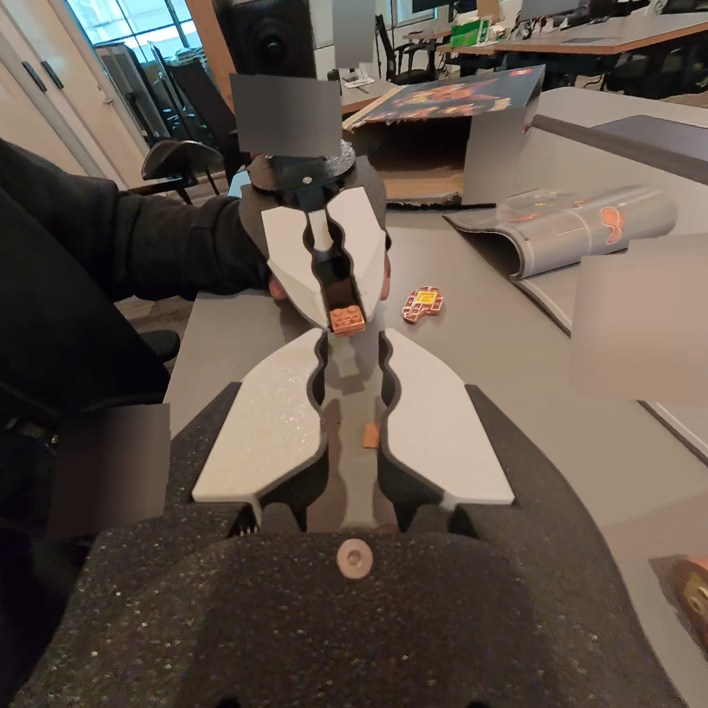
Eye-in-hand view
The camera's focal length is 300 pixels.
3D distance between the surface at 159,58 and the surface at 396,269: 255.2 centimeters
distant one of the surface at 221,189, the surface at 159,58: the surface at 221,189
distance camera to the surface at 428,616: 4.3 centimeters
distant one of the surface at 601,80, the surface at 438,484: the surface at 601,80
the surface at 252,525 depth (from camera): 6.5 centimeters
camera-to-surface at 396,269 distance: 30.8 centimeters
